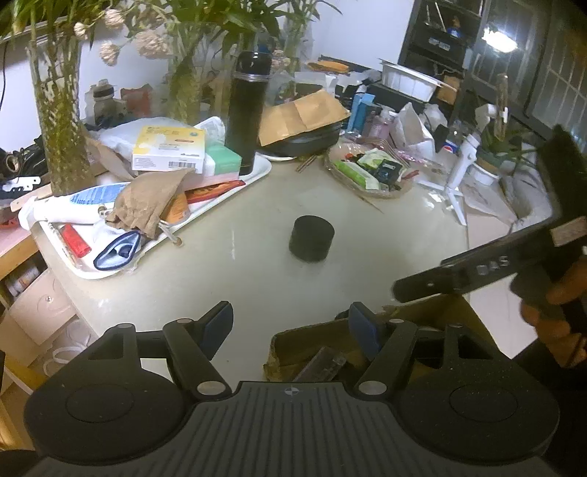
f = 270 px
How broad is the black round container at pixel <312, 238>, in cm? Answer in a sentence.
Width-wise, the black round container at pixel <312, 238> comes in at 5.5 centimetres.

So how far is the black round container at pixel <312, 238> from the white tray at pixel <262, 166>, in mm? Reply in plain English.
Straight-line distance, the black round container at pixel <312, 238> to the white tray at pixel <262, 166>: 251 millimetres.

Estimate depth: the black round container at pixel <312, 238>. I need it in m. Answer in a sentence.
From the viewpoint of this photo, the black round container at pixel <312, 238> is 0.355 metres away.

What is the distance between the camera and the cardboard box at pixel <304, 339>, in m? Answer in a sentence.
Along the camera's viewing axis, the cardboard box at pixel <304, 339> is 0.222 metres out.

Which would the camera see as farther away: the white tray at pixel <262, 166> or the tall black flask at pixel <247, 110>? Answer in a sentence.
Of the white tray at pixel <262, 166> and the tall black flask at pixel <247, 110>, the more remote from the camera is the white tray.

